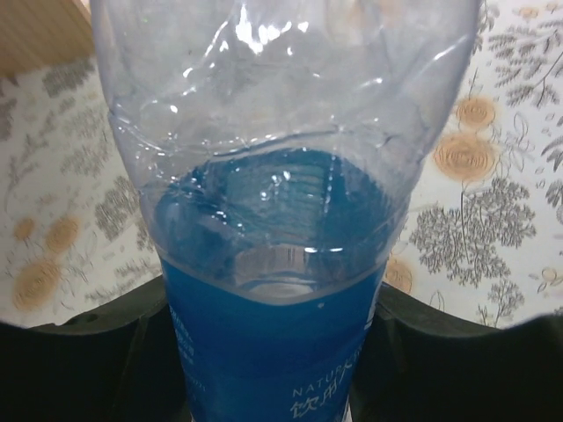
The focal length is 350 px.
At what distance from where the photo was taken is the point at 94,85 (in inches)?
13.68

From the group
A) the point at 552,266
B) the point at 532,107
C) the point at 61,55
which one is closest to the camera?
the point at 552,266

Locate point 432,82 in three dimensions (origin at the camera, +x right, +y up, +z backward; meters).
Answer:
(0.119, 0.100, -0.258)

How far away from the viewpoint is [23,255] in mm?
271

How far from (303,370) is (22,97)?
429 mm

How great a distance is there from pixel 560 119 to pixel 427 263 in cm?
14.7

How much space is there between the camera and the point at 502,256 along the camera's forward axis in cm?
20.7

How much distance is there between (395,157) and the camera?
0.242 m

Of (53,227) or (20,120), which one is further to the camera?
(20,120)

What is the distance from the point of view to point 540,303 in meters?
0.192

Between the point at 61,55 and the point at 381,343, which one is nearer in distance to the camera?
the point at 381,343

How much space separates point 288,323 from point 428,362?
0.026 meters

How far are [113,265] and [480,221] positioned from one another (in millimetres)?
255

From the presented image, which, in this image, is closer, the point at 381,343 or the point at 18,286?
the point at 381,343

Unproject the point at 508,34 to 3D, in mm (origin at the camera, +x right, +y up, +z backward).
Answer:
(193, 149, -282)

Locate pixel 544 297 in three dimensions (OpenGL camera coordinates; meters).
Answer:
(0.153, -0.047, -0.193)

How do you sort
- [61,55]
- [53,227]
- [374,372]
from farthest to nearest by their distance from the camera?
[61,55], [53,227], [374,372]

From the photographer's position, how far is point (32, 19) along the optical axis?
0.331 m

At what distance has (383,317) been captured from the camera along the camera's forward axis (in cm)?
7.6

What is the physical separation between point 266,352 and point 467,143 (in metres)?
0.239

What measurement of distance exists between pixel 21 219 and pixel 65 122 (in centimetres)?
10.3

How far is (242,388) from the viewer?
0.240 feet

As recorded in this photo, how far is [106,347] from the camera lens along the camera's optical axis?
0.062 meters
